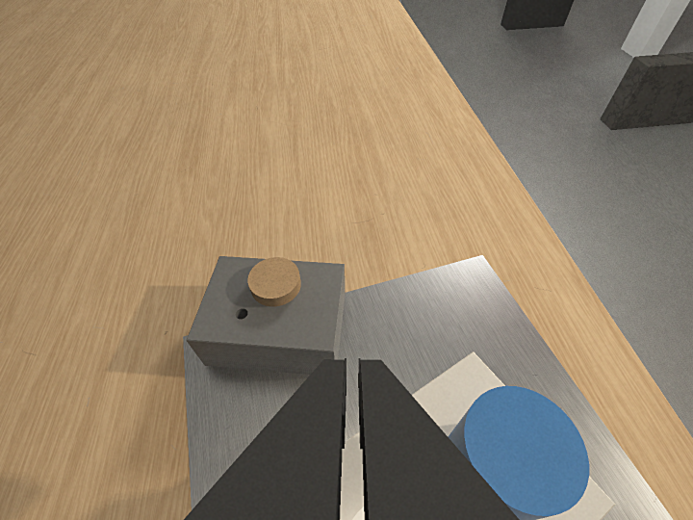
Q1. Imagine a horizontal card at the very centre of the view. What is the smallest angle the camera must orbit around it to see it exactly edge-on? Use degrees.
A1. 51

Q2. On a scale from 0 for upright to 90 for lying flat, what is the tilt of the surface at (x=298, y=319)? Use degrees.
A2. 90

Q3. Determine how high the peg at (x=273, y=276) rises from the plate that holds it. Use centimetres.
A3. 0.9

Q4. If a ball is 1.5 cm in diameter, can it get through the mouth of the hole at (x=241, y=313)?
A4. nope

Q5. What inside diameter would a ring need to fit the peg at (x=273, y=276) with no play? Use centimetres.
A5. 3.3

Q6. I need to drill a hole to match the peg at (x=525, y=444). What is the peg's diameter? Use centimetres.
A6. 3.9

